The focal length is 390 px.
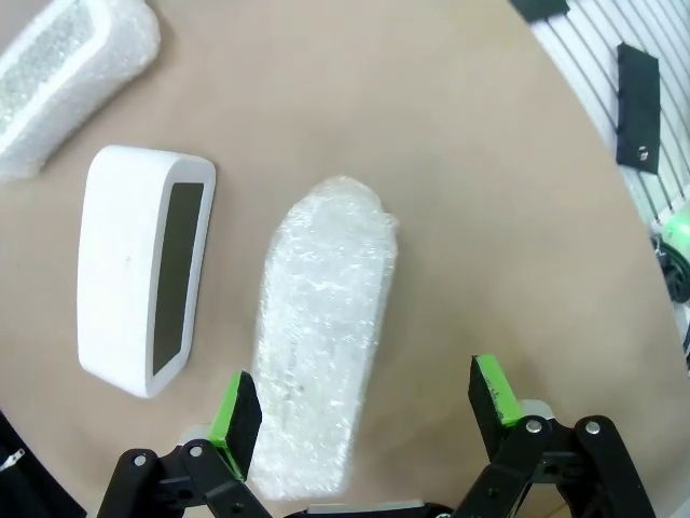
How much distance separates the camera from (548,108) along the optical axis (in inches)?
8.44

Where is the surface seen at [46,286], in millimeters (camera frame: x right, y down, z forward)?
(-238, 20, 250)

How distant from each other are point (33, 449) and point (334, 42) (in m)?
0.474

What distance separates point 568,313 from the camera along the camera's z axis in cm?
23.8

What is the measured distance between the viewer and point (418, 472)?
0.265 metres

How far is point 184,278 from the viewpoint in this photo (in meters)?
0.216

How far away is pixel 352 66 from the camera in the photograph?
216 mm

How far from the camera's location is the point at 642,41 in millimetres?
319

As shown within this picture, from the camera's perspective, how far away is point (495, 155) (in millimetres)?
222

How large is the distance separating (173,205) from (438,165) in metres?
0.151

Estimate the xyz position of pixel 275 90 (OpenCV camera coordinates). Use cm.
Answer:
(-4.1, -10.5, 22.0)

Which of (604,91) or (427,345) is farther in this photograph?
(604,91)

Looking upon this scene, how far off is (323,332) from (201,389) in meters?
0.146

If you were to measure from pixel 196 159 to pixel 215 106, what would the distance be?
0.048m

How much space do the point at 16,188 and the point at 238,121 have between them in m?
0.207

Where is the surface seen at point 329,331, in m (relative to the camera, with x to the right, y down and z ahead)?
(-0.006, 0.029, 0.163)

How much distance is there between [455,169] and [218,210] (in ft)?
0.485

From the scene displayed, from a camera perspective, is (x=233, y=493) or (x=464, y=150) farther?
(x=464, y=150)

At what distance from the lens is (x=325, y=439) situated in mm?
173

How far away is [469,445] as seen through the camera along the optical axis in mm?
259

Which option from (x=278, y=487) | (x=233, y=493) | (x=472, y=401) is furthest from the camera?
(x=278, y=487)

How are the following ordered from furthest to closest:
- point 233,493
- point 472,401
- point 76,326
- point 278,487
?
point 76,326
point 278,487
point 472,401
point 233,493

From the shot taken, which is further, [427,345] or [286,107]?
[427,345]
